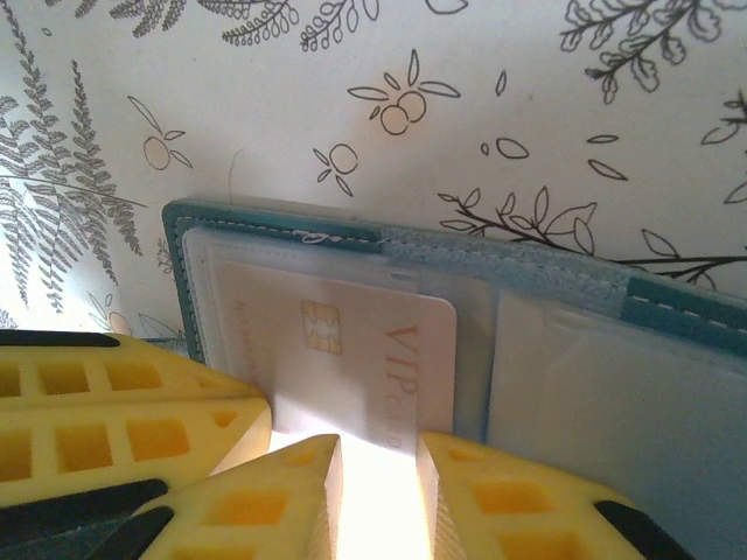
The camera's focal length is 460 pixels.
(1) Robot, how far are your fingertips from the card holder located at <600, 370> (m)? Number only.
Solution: 0.047
